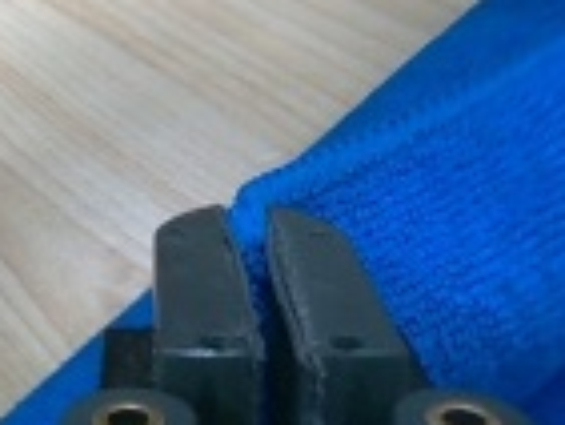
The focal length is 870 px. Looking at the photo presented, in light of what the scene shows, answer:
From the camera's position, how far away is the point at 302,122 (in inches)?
8.63

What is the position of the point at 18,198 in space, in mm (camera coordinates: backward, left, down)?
(-211, 66, -4)

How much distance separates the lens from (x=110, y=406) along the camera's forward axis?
7.0 cm

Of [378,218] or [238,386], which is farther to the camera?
[378,218]

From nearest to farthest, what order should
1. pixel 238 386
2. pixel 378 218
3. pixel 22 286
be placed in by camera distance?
pixel 238 386
pixel 378 218
pixel 22 286

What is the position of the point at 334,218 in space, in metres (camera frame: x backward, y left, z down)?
(-0.116, -0.006, 0.001)

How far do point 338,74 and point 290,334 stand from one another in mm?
154

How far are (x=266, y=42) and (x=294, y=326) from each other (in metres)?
0.167

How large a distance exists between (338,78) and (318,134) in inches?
0.79

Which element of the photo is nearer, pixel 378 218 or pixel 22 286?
pixel 378 218

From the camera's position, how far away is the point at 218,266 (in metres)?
0.091

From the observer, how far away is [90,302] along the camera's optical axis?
18.9 centimetres

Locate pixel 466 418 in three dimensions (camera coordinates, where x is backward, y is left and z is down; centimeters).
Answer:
(-7.3, -1.5, 1.7)

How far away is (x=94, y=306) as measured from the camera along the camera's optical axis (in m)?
0.188

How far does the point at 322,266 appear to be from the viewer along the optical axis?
0.092 meters

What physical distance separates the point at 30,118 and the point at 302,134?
74 millimetres

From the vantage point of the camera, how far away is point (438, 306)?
117mm

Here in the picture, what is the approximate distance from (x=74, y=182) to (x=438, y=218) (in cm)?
11.8

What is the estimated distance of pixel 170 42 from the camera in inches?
9.63

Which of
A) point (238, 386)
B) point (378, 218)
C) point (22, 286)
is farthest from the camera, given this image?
point (22, 286)

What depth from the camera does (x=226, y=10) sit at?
0.251 m
